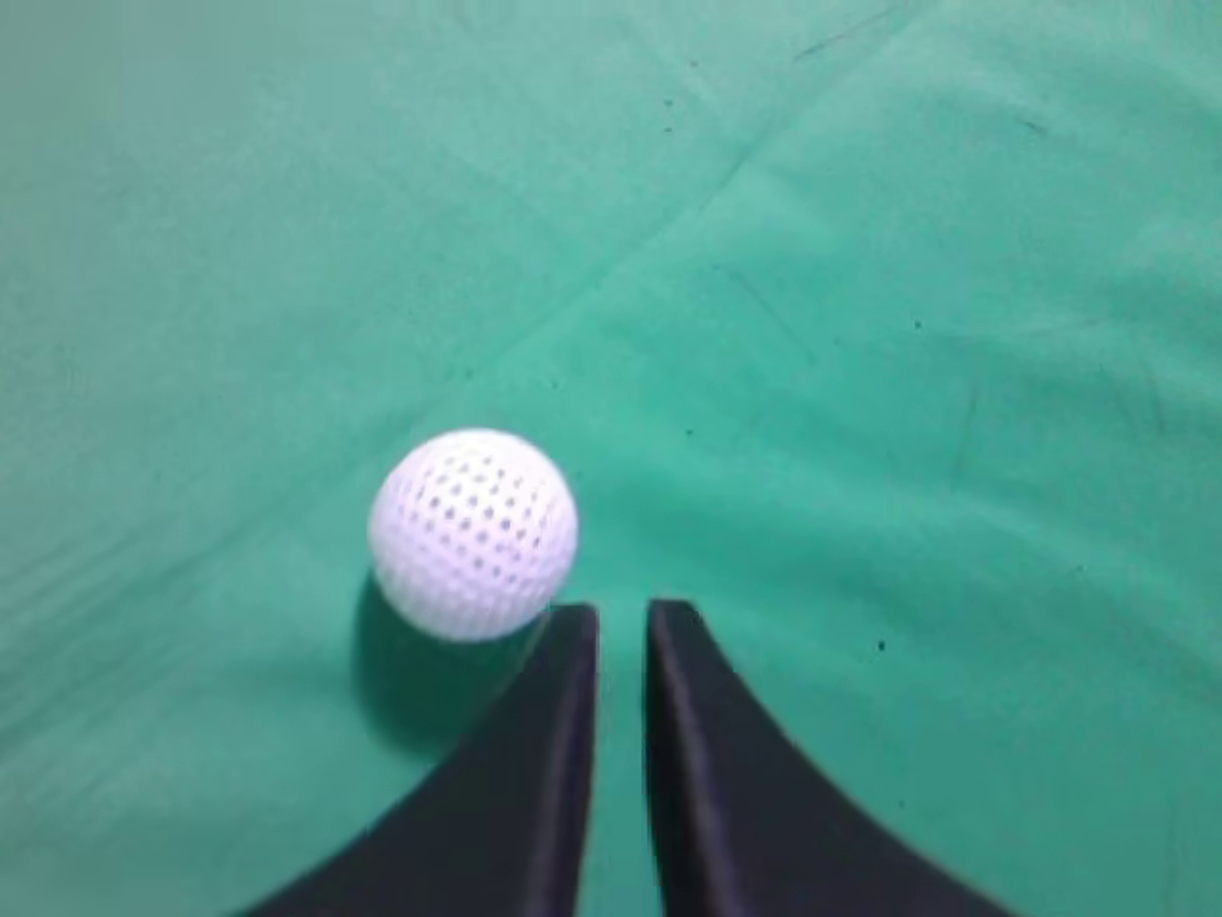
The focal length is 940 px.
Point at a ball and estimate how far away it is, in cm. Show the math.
Location: (474, 533)
Edges: (397, 611), (549, 458)
Apparent size = √((549 − 397)² + (611 − 458)²) = 216 px
Actual size ≈ 3.9 cm
Depth = focal length × actual size ÷ apparent size = 940 × 3.9 ÷ 216 = 17.0 cm
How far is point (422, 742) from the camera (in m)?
0.196
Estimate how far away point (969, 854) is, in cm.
20.4
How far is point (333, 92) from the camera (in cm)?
21.2
